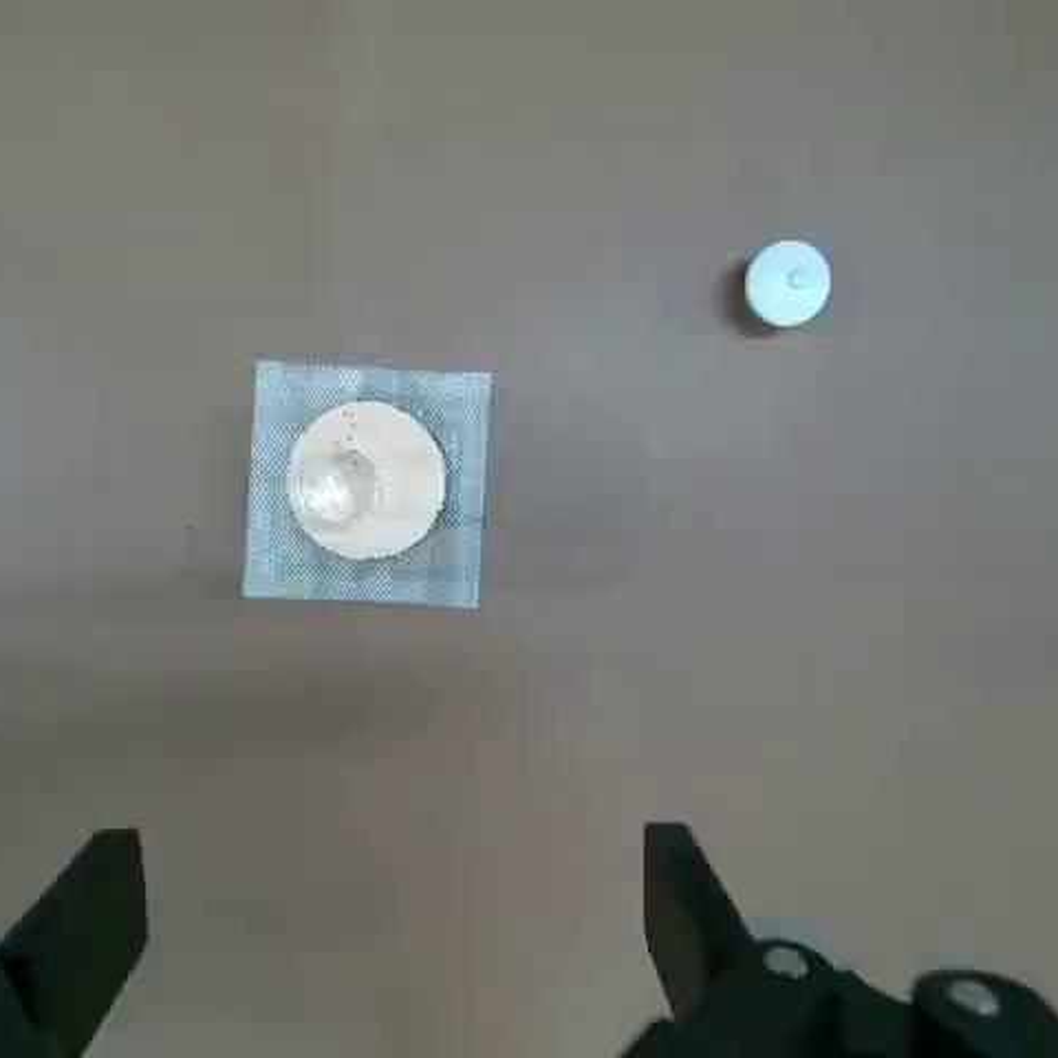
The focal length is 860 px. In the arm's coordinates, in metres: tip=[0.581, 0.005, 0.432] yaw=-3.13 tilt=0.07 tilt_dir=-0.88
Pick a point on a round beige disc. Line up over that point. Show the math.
Round beige disc: pixel (364, 483)
Spot straight below the gripper: (460, 600)
Offset right in the picture: about -0.048 m
Offset up in the picture: about 0.063 m
Picture right, in the arm's axes = (cos(yaw), sin(yaw)) = (cos(-3.13), sin(-3.13)) = (-1.000, -0.012)
Picture up, in the arm's axes = (-sin(yaw), cos(yaw)) = (0.012, -1.000)
Move = offset right * picture right + offset up * picture up = -0.048 * (-1.000, -0.012) + 0.063 * (0.012, -1.000) = (0.049, -0.062) m
Goal = tip + move = (0.581, 0.005) + (0.049, -0.062) = (0.630, -0.057) m
Length of the move = sqrt(0.049^2 + (-0.062)^2) = 0.079 m
Lined up before the move (within 0.02 m)? 0.079 >= 0.02, so no
